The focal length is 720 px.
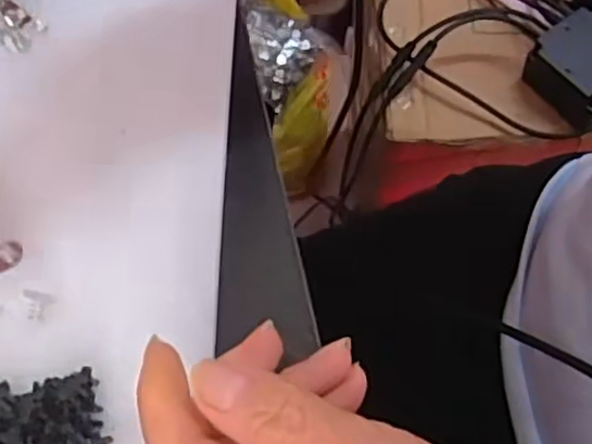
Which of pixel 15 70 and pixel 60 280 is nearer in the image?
pixel 60 280

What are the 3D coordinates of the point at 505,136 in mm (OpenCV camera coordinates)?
(181, -74, 609)

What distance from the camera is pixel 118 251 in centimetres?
28.6

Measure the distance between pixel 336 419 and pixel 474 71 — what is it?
501 millimetres

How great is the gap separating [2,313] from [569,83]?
1.568 ft

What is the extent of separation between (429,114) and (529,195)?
0.465 ft

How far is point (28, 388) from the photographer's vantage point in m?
0.265

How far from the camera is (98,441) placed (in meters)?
0.255

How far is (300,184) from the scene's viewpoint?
1074 millimetres

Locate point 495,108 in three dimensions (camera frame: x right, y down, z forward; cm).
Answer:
(17.4, -9.9, 61.4)

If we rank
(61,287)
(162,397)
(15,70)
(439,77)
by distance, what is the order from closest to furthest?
(162,397) < (61,287) < (15,70) < (439,77)

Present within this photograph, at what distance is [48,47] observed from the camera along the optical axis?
31.7 centimetres

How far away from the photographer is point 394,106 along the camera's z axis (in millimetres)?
623

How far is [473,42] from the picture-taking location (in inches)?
25.65

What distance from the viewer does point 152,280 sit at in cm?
28.3

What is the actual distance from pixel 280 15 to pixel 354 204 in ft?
1.644

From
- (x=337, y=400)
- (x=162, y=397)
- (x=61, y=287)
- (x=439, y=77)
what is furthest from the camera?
(x=439, y=77)

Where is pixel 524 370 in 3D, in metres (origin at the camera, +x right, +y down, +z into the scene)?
(0.124, 0.080, 0.386)

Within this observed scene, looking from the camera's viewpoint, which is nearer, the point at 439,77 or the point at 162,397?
the point at 162,397

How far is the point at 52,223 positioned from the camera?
28.8 cm

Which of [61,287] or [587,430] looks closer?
[61,287]

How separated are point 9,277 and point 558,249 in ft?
0.872

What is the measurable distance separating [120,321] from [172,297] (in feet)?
0.068
